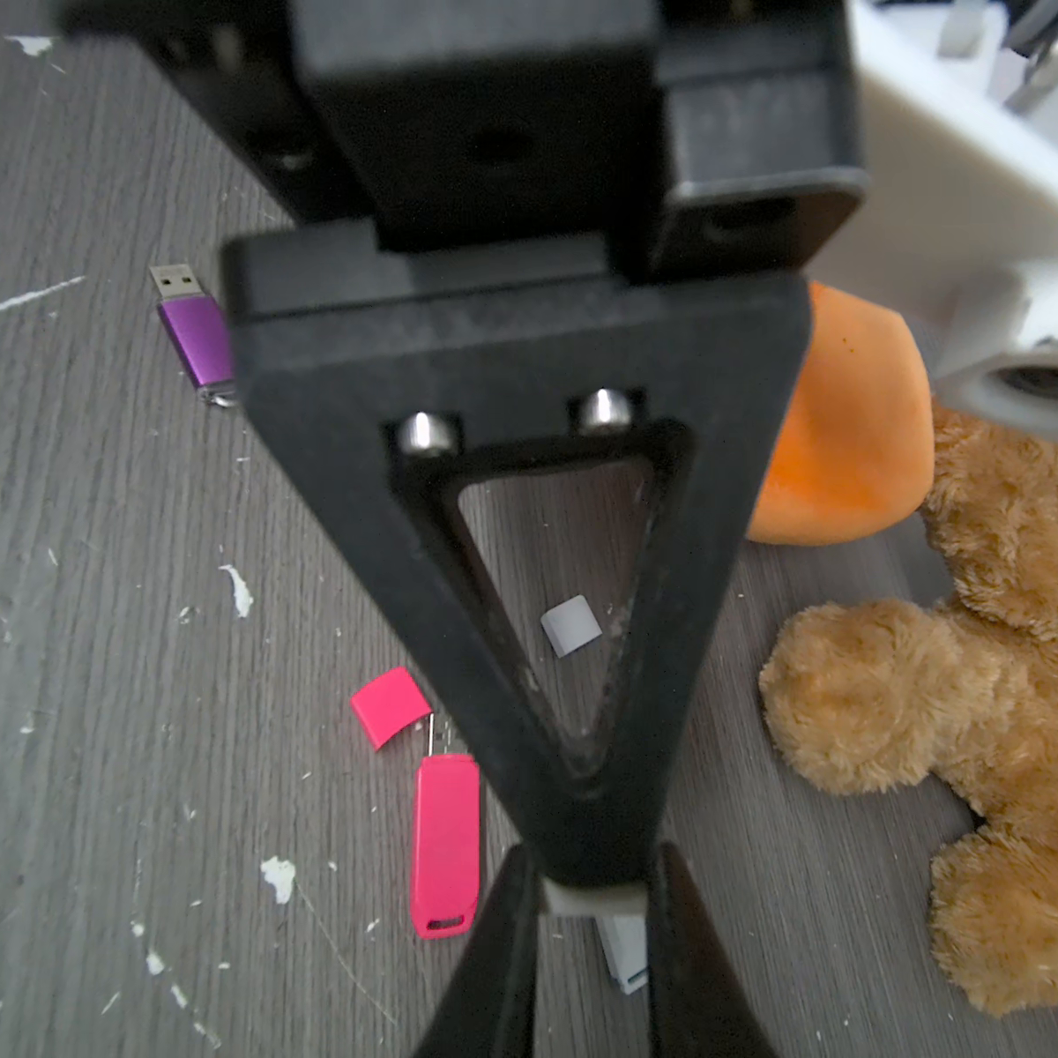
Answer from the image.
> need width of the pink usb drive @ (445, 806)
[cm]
2 centimetres
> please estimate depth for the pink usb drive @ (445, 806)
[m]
It's about 0.17 metres away.
